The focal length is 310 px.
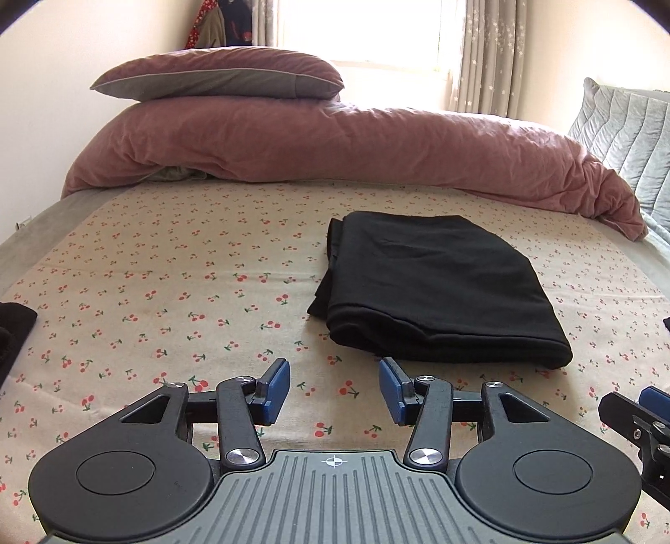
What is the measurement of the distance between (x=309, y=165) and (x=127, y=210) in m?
0.37

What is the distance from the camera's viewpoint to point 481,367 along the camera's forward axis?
0.811ft

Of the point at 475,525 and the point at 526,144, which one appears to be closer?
the point at 475,525

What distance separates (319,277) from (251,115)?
41.5cm

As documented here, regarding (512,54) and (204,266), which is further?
(512,54)

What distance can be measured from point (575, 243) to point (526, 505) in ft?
2.24

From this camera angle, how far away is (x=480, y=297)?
273 mm

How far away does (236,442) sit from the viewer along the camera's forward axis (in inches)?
2.60

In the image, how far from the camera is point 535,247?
18.20 inches

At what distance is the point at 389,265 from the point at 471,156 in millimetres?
462

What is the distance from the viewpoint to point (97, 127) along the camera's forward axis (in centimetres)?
108.5

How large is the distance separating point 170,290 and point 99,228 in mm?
278

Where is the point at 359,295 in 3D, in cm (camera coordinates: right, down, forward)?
(2.0, 0.5, 25.9)

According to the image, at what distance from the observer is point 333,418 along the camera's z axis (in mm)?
206

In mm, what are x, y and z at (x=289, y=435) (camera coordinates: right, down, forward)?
(-30, 98, 192)

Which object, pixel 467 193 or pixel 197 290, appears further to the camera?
pixel 467 193

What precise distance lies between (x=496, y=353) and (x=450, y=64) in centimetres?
251.8

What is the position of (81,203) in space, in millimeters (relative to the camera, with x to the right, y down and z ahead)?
(-568, -193, 507)

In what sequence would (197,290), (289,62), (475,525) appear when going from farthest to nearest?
(289,62) → (197,290) → (475,525)

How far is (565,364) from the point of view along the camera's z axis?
22.6 centimetres

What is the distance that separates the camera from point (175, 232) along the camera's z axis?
1.391 feet

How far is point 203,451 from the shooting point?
169 millimetres

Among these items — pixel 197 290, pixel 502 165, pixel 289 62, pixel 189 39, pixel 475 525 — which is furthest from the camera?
pixel 189 39
